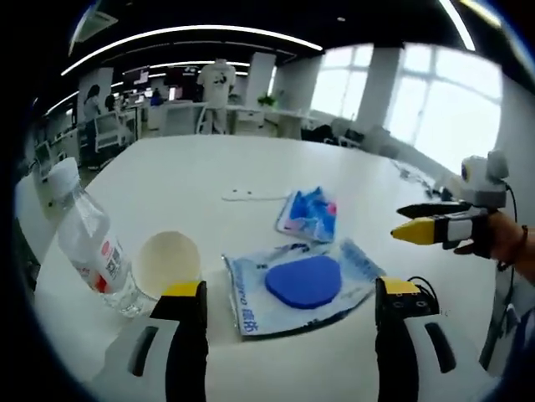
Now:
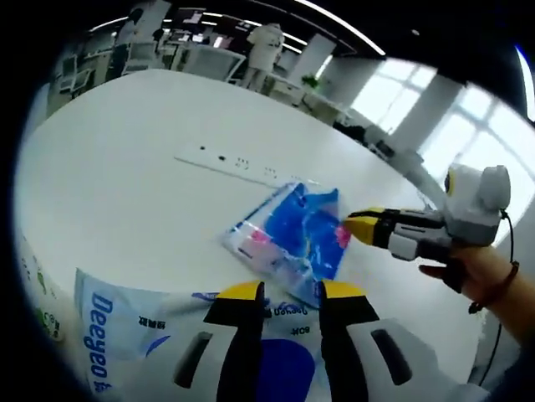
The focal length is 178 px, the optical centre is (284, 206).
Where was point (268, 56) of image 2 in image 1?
[221, 93]
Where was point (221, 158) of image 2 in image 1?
[249, 193]
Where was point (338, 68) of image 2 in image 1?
[285, 76]
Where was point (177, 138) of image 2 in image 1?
[215, 189]
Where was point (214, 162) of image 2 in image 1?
[246, 196]
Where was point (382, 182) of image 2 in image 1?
[354, 168]
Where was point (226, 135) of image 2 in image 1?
[241, 178]
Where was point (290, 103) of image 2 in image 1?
[257, 127]
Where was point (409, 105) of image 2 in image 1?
[361, 86]
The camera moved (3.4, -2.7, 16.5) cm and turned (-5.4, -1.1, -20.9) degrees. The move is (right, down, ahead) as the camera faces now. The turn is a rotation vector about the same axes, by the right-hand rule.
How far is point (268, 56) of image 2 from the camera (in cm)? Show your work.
Same point in image 1: (221, 93)
Lens distortion: too large to triangulate
Depth by eye: about 160.5 cm
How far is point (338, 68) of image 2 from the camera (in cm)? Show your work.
Same point in image 1: (285, 76)
Lens distortion: too large to triangulate
Depth by eye: about 421.2 cm
